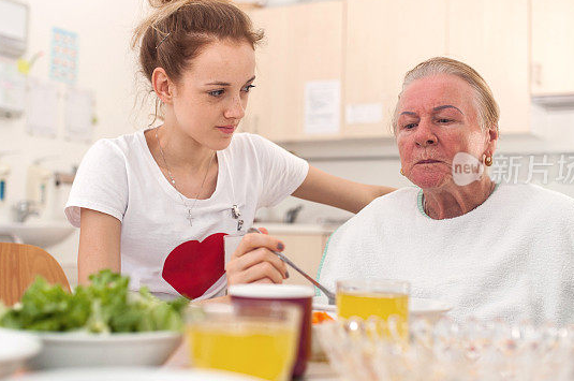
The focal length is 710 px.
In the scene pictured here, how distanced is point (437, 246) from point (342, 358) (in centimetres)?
96

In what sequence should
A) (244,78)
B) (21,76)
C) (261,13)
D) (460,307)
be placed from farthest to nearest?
(261,13), (21,76), (244,78), (460,307)

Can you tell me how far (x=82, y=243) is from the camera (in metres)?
1.59

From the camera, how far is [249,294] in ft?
2.75

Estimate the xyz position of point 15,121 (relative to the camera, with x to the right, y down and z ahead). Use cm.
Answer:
(-156, -39, 401)

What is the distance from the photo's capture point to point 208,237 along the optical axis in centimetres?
180

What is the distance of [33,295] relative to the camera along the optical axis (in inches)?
31.2

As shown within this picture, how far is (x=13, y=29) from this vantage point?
3946 millimetres

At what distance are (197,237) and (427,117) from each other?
0.64 m

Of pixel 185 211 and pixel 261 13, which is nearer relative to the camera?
pixel 185 211

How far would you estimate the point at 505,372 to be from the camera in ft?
2.33

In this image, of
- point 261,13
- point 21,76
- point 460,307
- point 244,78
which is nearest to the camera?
point 460,307

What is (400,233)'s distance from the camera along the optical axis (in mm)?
1700

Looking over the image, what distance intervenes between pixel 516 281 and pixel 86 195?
0.95 metres

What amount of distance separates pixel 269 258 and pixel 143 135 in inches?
31.2

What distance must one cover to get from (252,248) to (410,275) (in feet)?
1.74

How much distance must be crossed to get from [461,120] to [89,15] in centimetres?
355

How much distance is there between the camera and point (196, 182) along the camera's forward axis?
1842 mm

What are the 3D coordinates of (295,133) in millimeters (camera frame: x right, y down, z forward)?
(57, -383, 4765)

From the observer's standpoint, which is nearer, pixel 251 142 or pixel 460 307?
pixel 460 307

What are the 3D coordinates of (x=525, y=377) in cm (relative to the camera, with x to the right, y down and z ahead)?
(22, 17, 68)

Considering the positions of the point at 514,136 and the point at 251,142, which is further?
the point at 514,136

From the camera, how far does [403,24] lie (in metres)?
4.45
